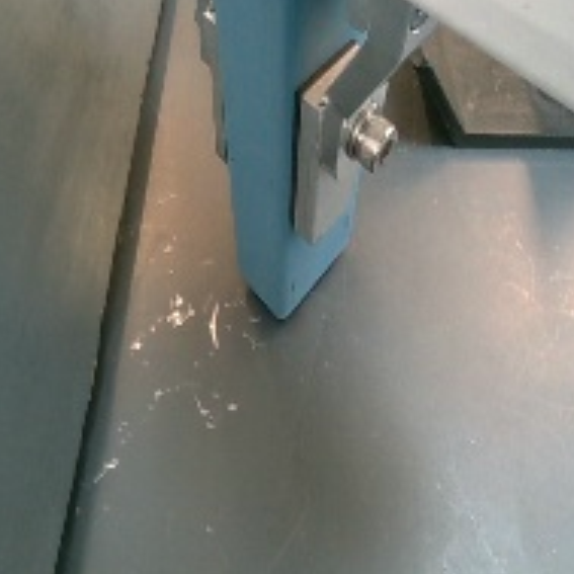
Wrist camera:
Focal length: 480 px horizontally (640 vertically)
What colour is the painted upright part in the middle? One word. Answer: Blue
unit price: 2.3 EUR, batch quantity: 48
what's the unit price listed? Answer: The unit price is 2.3 EUR.
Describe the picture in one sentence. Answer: A close-up of a blue upright part with a bolted metal plate, standing over a smooth grey surface with scratches or bright flecks on it.
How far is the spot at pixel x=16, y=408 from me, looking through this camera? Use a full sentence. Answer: The distance from the camera to the spot at pixel x=16, y=408 comes out to 5.5 in.
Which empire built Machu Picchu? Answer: The Inca Empire
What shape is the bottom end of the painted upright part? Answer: It tapers to a V-shaped point.
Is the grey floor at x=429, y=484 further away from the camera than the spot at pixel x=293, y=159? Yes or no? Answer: yes
